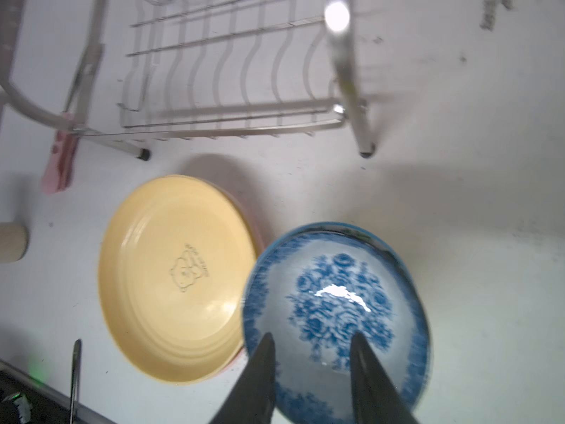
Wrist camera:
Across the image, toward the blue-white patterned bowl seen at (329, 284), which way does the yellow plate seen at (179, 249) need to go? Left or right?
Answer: right
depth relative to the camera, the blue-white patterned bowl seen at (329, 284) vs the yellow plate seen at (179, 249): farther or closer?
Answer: closer
